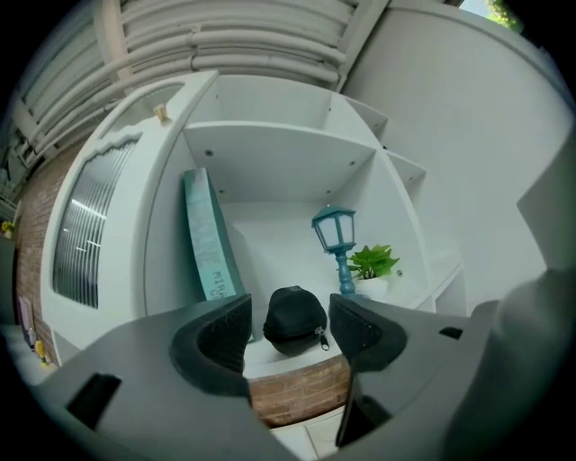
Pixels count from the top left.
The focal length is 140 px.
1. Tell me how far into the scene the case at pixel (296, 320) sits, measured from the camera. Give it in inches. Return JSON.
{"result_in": 4.2}
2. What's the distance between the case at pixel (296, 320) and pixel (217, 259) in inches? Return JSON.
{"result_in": 4.3}
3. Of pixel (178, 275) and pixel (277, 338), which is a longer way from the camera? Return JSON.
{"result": "pixel (178, 275)"}
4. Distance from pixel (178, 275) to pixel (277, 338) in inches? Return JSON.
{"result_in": 6.0}
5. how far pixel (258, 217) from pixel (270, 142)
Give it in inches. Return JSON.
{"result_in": 8.4}
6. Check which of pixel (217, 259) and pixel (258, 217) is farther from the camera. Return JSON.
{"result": "pixel (258, 217)"}
